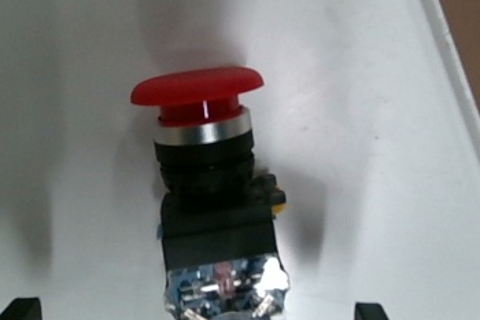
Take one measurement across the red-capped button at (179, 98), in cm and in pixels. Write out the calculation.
True size ≈ 3.3 cm
Endpoints: (138, 104), (251, 90)
Size in pixels = √((251 − 138)² + (104 − 90)²) = 114 px
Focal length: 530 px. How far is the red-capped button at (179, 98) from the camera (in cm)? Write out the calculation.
Distance from the camera = focal length × true size / size in pixels = 530 × 3.3 / 114 = 15.3 cm
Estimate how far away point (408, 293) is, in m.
0.19
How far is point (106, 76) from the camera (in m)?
0.18
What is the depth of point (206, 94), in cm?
15.0
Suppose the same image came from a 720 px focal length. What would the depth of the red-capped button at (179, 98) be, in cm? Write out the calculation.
Distance from the camera = focal length × true size / size in pixels = 720 × 3.3 / 114 = 20.8 cm
